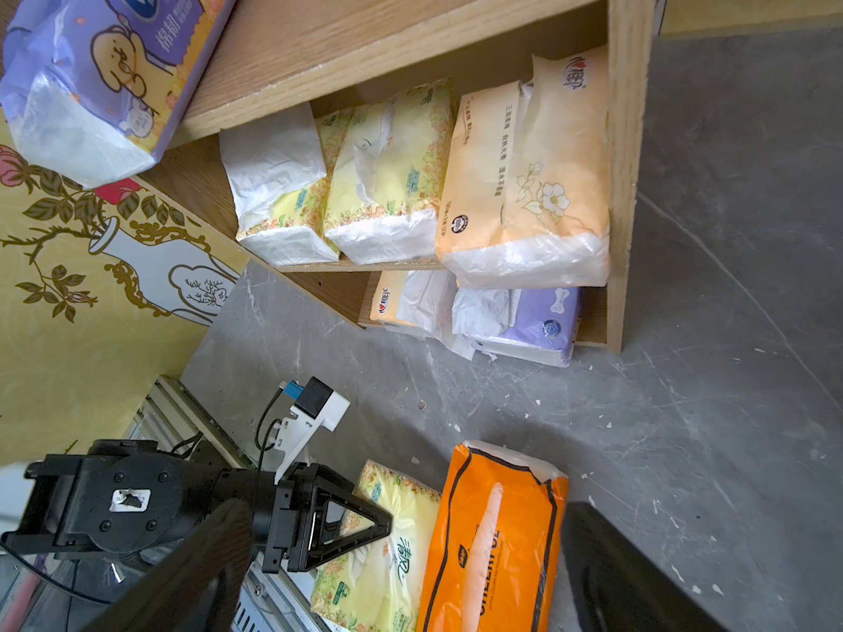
- Work out whether, in its camera frame, the gripper shifts up or down to point straight at the pale yellow tissue pack near (x=365, y=593).
- Down
- How far into the scene is the pale yellow tissue pack near (x=365, y=593), counting from the camera? (in inches)
- About 12.5 inches
- What two moves in the plane perpendicular to the gripper's axis would put the TCP in line with the orange pack near (x=496, y=541)? (in inches)
- 2.8 inches right and 6.9 inches down
- Should the end effector go left or right so it's aligned with the pale yellow tissue pack near (x=365, y=593)?
- Left
- In the direction the gripper is pointing, how far off is the orange pack near (x=496, y=541)? (in inches)
- About 4.3 inches
